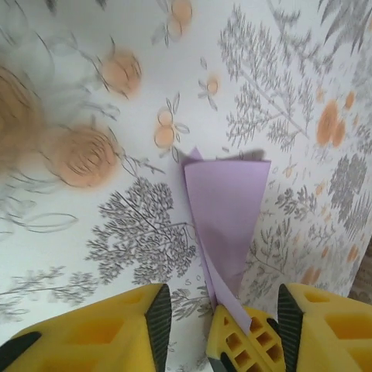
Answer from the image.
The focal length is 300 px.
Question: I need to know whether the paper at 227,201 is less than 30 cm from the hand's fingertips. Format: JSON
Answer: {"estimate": true}

